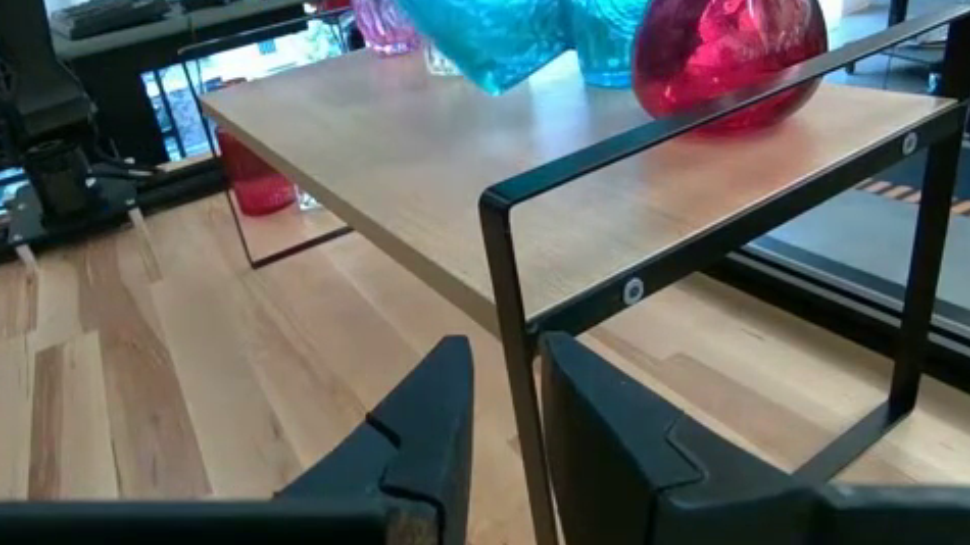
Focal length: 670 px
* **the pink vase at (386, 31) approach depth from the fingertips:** 407 mm.
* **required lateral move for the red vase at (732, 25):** Right.
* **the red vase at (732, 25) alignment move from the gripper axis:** Right by 88 mm, then up by 47 mm.
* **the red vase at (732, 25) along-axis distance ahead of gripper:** 144 mm.
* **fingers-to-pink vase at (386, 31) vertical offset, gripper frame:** Up by 34 mm.
